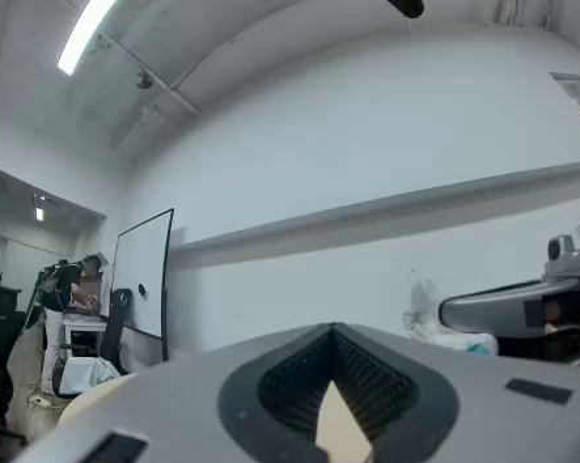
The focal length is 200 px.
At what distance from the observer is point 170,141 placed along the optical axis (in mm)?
2230

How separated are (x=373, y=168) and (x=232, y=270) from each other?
1.06 metres

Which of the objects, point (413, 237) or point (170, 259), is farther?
point (170, 259)

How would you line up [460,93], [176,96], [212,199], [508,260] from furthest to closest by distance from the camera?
1. [176,96]
2. [212,199]
3. [460,93]
4. [508,260]

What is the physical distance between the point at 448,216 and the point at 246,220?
41.64 inches

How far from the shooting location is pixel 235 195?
1263 millimetres

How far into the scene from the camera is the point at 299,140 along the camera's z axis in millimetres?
1132

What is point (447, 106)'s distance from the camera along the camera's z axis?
72.5 cm

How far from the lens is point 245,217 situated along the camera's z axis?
1.16 meters

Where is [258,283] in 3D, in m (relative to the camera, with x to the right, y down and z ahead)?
(-0.192, 0.308, 1.177)

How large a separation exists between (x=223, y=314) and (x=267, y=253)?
52.5 centimetres

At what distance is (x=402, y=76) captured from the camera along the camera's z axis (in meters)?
0.91

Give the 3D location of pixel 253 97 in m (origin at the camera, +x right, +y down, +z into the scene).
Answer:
(-0.363, -1.182, 1.578)

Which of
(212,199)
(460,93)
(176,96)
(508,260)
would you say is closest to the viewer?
(508,260)

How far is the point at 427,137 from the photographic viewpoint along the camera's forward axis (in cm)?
74.3

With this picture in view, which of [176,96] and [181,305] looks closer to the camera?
[181,305]

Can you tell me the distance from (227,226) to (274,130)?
0.72 m

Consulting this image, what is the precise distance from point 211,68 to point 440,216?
2.28m

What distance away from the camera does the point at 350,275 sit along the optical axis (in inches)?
35.82

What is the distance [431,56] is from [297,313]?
1848mm

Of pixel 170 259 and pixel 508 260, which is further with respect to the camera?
pixel 170 259

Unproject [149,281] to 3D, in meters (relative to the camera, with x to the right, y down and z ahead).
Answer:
(-1.006, 0.351, 1.292)

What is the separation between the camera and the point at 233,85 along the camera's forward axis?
1782 millimetres
